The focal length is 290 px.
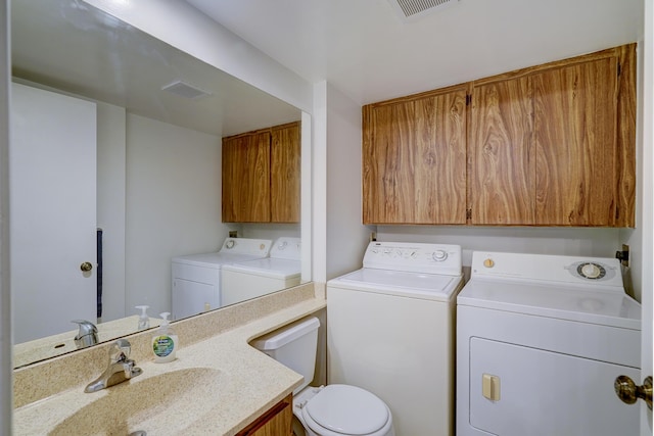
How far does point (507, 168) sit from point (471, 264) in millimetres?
713

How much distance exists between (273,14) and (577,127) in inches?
69.1

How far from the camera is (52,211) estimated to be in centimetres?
99

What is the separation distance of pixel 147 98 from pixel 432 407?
6.73ft

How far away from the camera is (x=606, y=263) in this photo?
1639 mm

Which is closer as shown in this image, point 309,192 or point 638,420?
point 638,420

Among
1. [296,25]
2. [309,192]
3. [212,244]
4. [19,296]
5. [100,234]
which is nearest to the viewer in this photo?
[19,296]

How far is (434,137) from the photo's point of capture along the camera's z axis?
2.06m

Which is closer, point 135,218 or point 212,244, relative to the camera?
point 135,218

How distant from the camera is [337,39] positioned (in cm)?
148

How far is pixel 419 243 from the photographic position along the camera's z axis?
7.34ft

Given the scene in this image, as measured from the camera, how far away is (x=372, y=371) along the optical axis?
169 cm

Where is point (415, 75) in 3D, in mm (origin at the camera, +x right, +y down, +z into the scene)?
(568, -920, 1856)

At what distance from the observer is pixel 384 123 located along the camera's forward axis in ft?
7.41

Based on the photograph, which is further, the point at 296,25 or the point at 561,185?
the point at 561,185

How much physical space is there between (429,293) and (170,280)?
4.25ft

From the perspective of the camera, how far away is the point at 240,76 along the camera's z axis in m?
1.49

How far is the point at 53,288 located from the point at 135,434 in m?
0.55

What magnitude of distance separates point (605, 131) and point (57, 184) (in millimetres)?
2557

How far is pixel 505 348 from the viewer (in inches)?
54.5

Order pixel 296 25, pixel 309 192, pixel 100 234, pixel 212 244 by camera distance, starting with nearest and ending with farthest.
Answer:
pixel 100 234 → pixel 296 25 → pixel 212 244 → pixel 309 192

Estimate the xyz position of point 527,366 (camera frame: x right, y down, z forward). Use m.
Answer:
(0.93, 0.68, 1.33)

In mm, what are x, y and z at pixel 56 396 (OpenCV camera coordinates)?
(-832, 550, 888)
